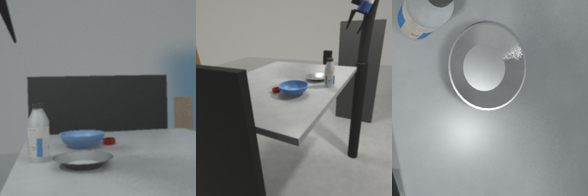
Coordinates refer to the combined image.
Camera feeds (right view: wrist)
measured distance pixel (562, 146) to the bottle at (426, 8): 38.5cm
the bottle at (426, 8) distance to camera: 25.8cm
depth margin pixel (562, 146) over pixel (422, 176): 13.0cm
